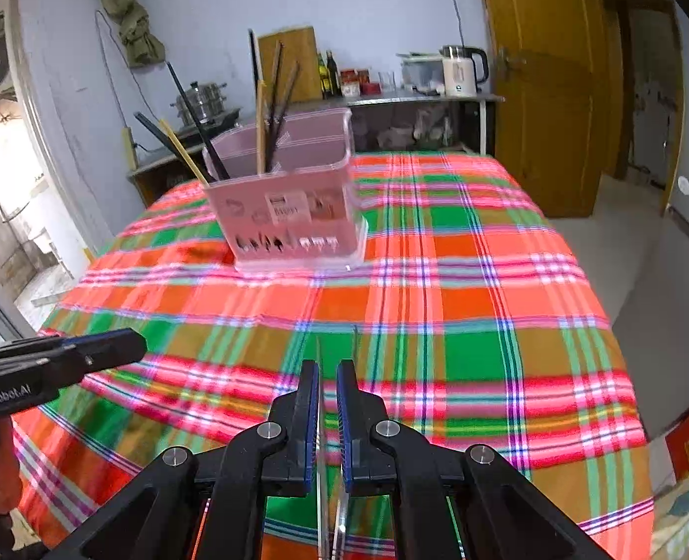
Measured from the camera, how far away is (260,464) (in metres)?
0.064

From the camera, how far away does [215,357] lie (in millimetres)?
241

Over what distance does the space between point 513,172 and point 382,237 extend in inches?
57.50

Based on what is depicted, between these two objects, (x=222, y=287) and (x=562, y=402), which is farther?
(x=222, y=287)

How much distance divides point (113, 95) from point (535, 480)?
6.149 ft

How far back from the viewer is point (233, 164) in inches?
11.43

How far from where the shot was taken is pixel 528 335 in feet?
0.665

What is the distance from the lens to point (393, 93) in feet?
4.228

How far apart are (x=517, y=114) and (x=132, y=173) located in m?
1.956

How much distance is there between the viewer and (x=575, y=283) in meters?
0.228

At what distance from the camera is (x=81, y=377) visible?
0.109 metres

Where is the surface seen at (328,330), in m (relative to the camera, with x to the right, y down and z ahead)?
(-0.013, 0.041, 0.249)

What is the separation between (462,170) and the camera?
0.450 m

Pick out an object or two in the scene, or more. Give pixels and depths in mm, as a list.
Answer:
- yellow door (545, 84): 1044 mm

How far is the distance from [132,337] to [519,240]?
35.5 cm

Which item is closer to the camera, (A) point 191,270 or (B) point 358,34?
(A) point 191,270

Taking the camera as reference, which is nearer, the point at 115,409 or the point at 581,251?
the point at 115,409

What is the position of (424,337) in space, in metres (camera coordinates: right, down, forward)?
(0.062, 0.044, 0.226)
